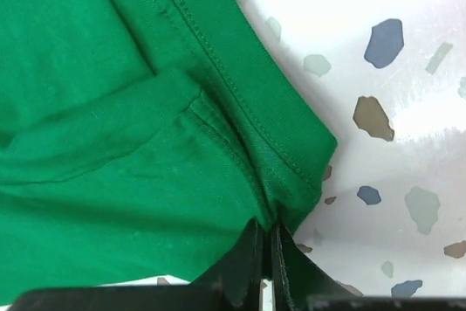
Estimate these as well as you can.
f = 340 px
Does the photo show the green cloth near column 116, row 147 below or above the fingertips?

above

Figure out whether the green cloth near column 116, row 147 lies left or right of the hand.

left

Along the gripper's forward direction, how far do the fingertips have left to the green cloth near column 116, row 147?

around 2.8 centimetres

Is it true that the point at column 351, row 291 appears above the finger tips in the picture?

no

